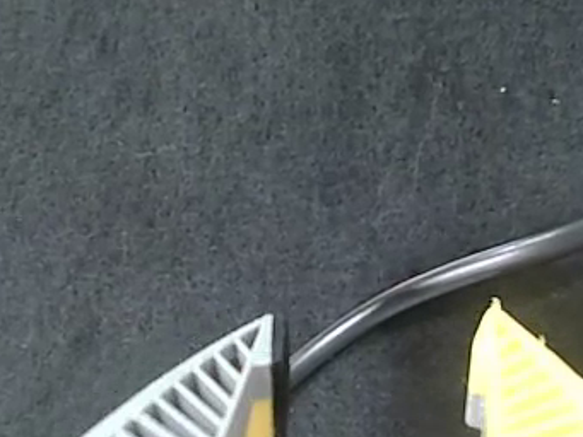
(1) What is the distance between the camera and the spot at pixel column 570, row 321? Report lengths in cm. Return JSON.
Solution: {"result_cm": 10.3}
(2) What is the distance between the camera and the spot at pixel column 412, row 197? Report lengths in cm. Return JSON.
Solution: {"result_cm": 11.3}
(3) What is the distance between the camera and the spot at pixel column 260, row 226? Report lengths in cm. Return JSON.
Solution: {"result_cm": 12.2}
